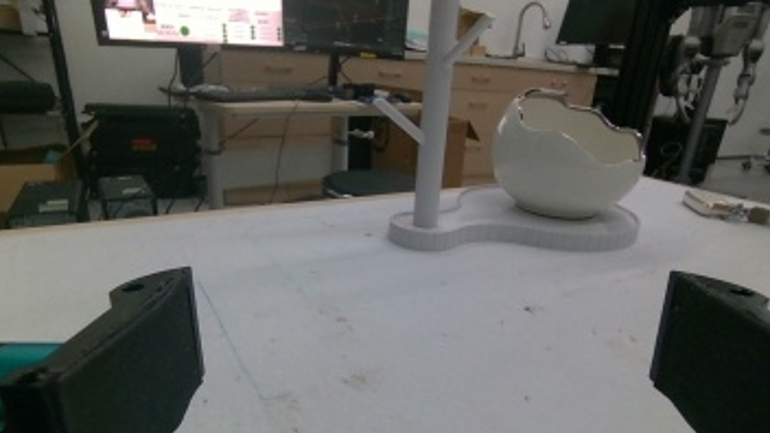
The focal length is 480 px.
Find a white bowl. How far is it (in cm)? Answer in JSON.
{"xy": [569, 158], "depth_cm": 38.7}
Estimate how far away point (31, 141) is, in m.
2.47
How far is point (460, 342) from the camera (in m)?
0.25
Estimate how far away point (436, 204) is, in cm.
38.5
